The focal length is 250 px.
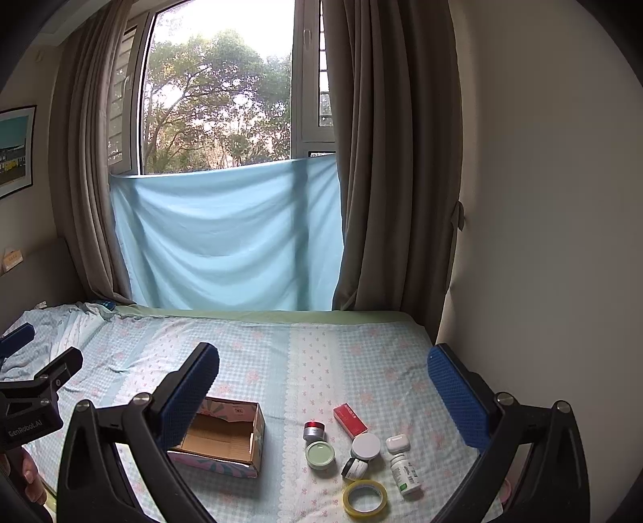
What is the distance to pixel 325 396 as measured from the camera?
66.4cm

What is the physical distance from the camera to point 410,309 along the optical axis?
1.078 m

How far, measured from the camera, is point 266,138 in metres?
0.993

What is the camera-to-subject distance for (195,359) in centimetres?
9.3

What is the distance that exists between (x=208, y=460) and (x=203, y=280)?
0.988 metres

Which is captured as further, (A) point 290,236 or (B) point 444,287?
(A) point 290,236

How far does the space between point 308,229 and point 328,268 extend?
0.221 metres

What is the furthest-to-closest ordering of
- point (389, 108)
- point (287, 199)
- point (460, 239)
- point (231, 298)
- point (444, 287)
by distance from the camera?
1. point (231, 298)
2. point (287, 199)
3. point (444, 287)
4. point (460, 239)
5. point (389, 108)

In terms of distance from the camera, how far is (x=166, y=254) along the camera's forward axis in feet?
3.784

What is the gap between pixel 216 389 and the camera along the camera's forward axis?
66.4cm

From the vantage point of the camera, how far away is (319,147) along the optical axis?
0.985 meters

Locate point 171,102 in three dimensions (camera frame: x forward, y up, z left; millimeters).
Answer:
(866, 894, 774)

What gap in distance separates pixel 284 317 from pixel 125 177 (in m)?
1.158

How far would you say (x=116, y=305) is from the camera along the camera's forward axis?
1.027 metres

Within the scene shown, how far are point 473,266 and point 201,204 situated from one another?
1.212 m

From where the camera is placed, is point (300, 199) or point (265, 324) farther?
point (300, 199)

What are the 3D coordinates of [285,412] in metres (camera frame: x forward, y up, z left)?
(0.612, -0.388, 0.101)

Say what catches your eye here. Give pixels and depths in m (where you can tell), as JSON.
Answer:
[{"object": "green-lidded jar", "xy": [320, 455], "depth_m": 0.470}, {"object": "red-capped silver jar", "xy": [314, 431], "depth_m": 0.524}, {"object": "red box", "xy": [350, 419], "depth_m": 0.558}, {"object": "white earbud case", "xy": [397, 443], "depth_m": 0.494}, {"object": "yellow tape roll", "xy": [365, 497]}, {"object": "white-lidded jar", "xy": [365, 446], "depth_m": 0.471}]
